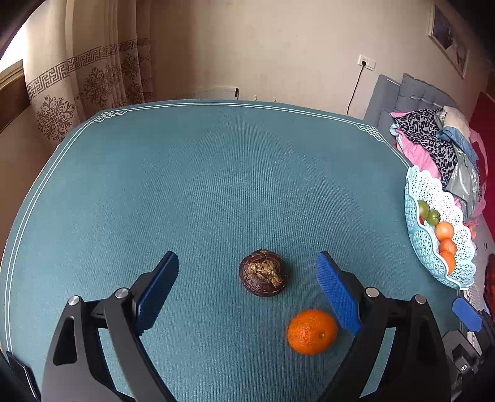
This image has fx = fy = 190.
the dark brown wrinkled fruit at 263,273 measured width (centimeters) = 3.7
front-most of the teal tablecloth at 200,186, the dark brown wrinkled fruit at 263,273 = dark brown wrinkled fruit
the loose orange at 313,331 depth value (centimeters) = 10.5
